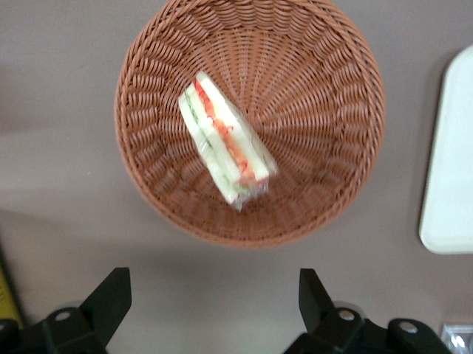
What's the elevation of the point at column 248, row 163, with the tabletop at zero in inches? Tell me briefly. Its height is 4.6 inches.
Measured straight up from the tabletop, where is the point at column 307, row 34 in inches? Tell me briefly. Its height is 1.2 inches.
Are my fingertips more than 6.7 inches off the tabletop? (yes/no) yes
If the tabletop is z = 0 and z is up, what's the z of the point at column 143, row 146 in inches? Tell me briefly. Its height is 1.4 inches.
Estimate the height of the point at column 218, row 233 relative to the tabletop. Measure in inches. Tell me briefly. Its height is 1.9 inches.
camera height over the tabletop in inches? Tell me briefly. It's 14.4 inches up.
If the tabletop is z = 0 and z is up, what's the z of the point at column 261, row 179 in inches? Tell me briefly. It's 5.0 inches up.
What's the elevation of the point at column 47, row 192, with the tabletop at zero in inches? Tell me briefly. It's 0.0 inches up.
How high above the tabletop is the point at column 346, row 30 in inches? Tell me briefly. It's 2.2 inches up.
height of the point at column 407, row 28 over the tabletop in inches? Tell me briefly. Its height is 0.0 inches.
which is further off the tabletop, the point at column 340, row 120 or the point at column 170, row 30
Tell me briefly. The point at column 170, row 30 is higher.
